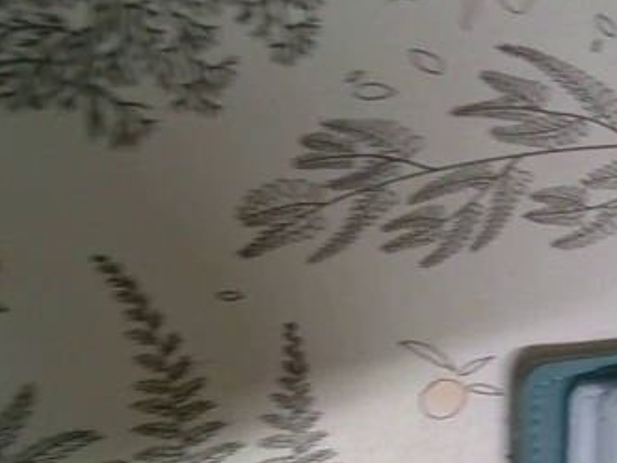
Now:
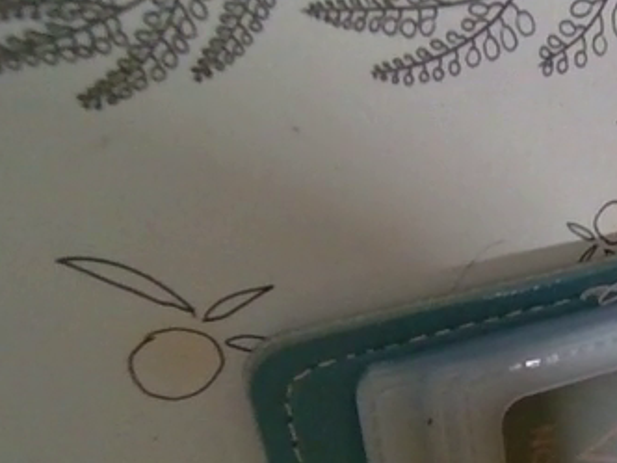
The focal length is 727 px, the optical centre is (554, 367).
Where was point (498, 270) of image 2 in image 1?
[608, 348]
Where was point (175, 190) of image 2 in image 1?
[455, 306]
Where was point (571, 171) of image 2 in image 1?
out of view
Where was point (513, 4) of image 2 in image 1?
out of view
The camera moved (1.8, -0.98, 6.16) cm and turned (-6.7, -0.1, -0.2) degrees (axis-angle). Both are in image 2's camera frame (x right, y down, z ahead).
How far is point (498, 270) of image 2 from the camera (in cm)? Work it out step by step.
Match in image 1: (608, 348)
Lens distortion: small
Without the rotation = (608, 348) rotated by (6.7, 0.1, 0.2) degrees = (610, 262)
Disparity in x = 610 - 498 = 112 px
Pixels from centre = 610 - 554 = 56 px
Depth = (focal length * move right - pixels from centre * move ahead) / disparity = (727 * 1.8 - 56 * 6.16) / 112 = (1308.6 - 344.96) / 112 = 963.64 / 112 = 8.6 cm
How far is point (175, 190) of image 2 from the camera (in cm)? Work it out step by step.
Match in image 1: (455, 306)
Lens distortion: small
Without the rotation = (455, 306) rotated by (6.7, 0.1, 0.2) degrees = (455, 219)
Disparity in x = 455 - 175 = 280 px
Pixels from centre = 455 - 554 = -99 px
Depth = (focal length * move right - pixels from centre * move ahead) / disparity = (727 * 1.8 - (-99) * 6.16) / 280 = (1308.6 - (-609.84)) / 280 = 1918.44 / 280 = 6.9 cm
